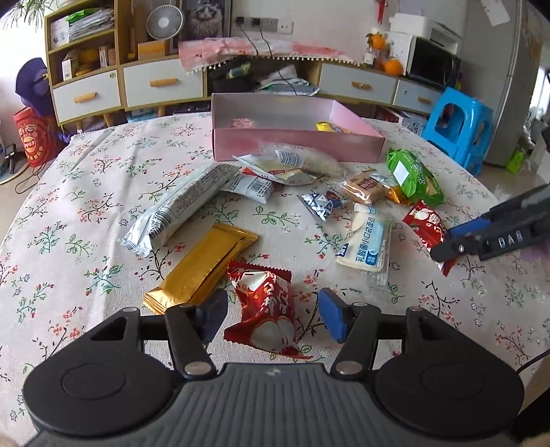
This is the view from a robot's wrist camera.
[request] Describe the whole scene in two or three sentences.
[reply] A table covered with a white floral cloth holds an assortment of shiny packets in front of an open box. Black robot grippers reach in from the bottom and the right, with a red packet at each. Behind the table are cabinets with drawers, a shelf and a blue stool.
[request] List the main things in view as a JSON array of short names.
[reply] ["floral-cloth table", "open pink box", "red packet near the front gripper", "red packet at the right gripper", "golden-yellow packet", "long silver packet", "white and blue packet", "green packet", "black robot grippers", "blue stool", "cabinets with drawers", "shelf"]
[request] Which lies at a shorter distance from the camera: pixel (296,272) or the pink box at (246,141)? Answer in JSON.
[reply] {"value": "pixel (296,272)"}
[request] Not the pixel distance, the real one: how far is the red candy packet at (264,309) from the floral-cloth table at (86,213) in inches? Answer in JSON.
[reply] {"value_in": 9.1}
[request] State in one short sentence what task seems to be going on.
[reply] Robot grippers seem to be picking up packets from a table, perhaps to sort them or put them in the box.
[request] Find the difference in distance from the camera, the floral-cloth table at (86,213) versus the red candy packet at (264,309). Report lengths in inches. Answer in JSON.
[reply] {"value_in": 3.6}
